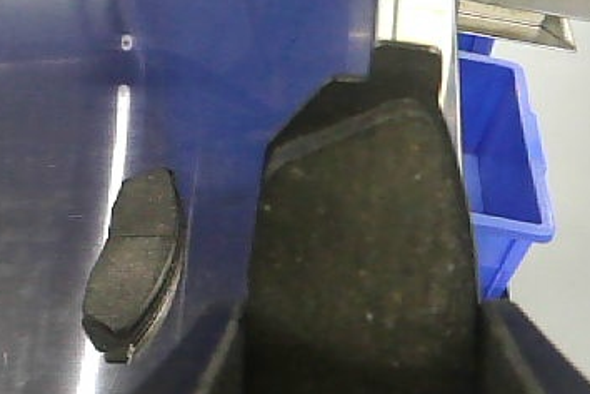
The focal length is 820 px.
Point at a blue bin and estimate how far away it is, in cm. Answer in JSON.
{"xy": [504, 162], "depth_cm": 122.1}
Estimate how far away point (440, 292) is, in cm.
11.0
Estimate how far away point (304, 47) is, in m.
0.54
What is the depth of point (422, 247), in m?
0.11
